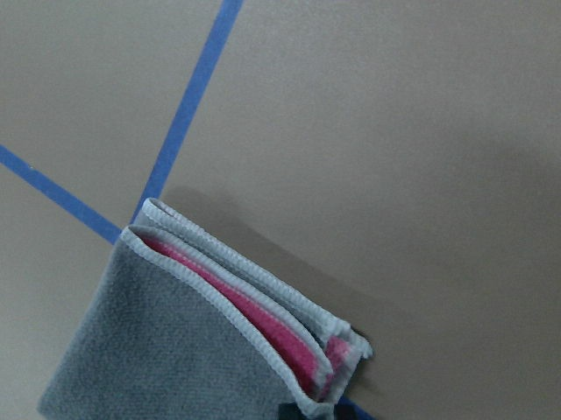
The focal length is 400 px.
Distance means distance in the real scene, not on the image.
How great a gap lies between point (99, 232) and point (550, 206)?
0.209 meters

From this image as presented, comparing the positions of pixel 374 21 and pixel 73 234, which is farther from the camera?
pixel 73 234

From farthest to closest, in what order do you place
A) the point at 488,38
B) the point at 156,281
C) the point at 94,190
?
1. the point at 94,190
2. the point at 156,281
3. the point at 488,38

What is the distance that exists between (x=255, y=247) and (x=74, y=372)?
10.3 cm

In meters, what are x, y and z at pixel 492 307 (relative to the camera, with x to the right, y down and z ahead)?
(0.078, 0.037, 0.149)

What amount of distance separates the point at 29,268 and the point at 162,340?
11.7 centimetres

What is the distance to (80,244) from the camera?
0.225m

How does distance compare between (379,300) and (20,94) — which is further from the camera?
(20,94)

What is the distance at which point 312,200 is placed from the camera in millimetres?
174

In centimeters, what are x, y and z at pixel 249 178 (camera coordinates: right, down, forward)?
(-1.4, -1.4, 18.5)

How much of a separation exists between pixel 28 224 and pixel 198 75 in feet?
0.462

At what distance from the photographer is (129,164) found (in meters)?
0.210

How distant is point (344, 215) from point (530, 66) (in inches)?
3.37

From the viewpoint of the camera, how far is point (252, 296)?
0.558ft

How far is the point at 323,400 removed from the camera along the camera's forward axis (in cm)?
16.1

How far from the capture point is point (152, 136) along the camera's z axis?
20.4cm

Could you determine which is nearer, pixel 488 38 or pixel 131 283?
pixel 488 38

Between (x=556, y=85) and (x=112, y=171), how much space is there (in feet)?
0.659

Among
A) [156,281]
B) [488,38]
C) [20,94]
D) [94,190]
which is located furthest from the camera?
[20,94]

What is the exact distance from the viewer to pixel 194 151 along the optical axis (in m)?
0.195

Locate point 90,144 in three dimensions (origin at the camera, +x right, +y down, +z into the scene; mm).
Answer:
(-104, -35, 220)

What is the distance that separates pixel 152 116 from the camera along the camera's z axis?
0.204 m

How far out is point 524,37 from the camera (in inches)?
5.63
